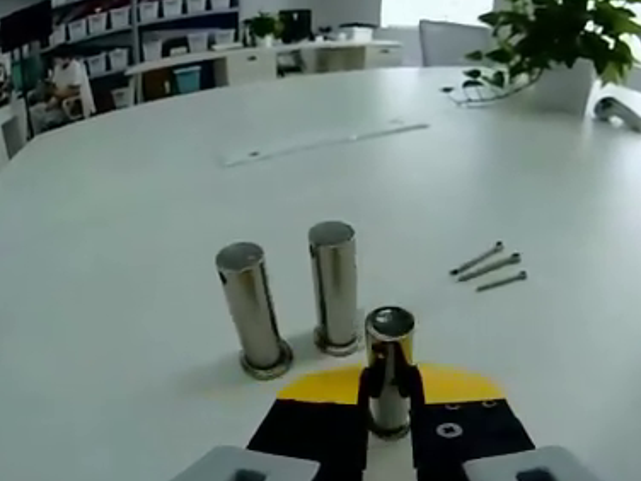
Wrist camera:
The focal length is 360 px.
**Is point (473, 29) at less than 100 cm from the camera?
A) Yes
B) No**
B) No

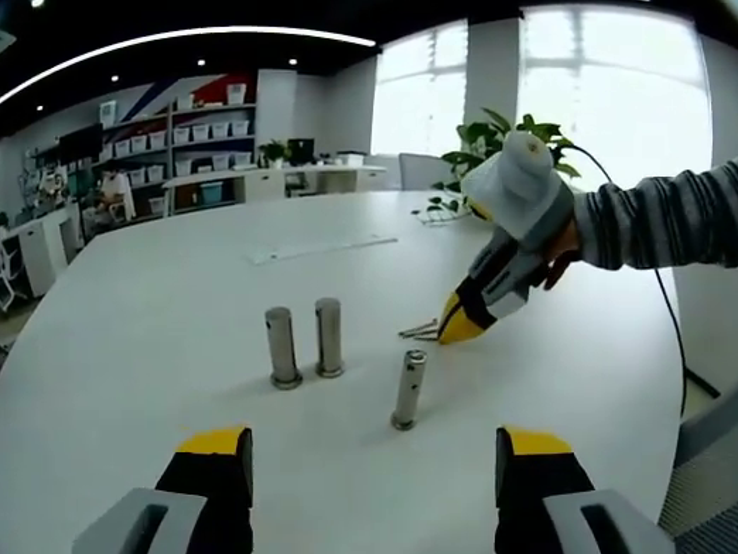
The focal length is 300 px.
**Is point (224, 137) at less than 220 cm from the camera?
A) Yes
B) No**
B) No

